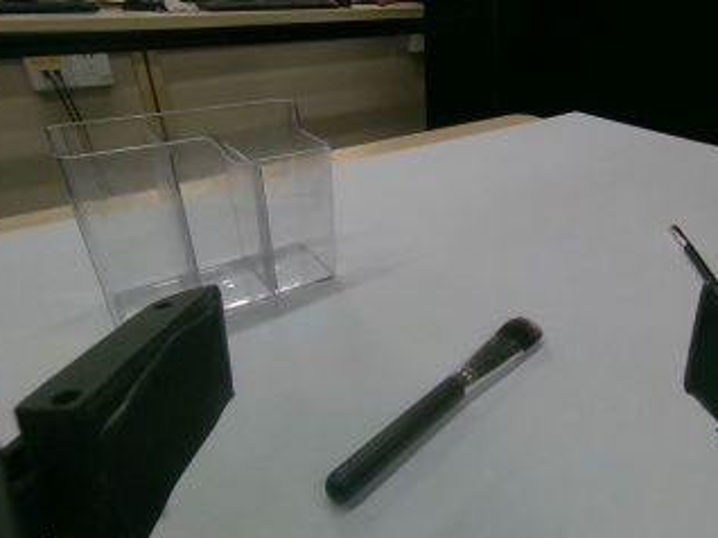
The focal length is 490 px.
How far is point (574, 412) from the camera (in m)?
0.220
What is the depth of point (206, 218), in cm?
24.3
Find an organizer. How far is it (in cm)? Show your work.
Position in the image: (199, 184)
Opposite edges: (79, 225), (332, 195)
Apparent size = sqrt((332 - 79)**2 + (225 - 195)**2) = 255 px
Physical size ~ 12.5 cm
Depth = focal length * physical size / apparent size = 490 * 12.5 / 255 = 24.0 cm
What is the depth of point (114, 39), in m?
0.898
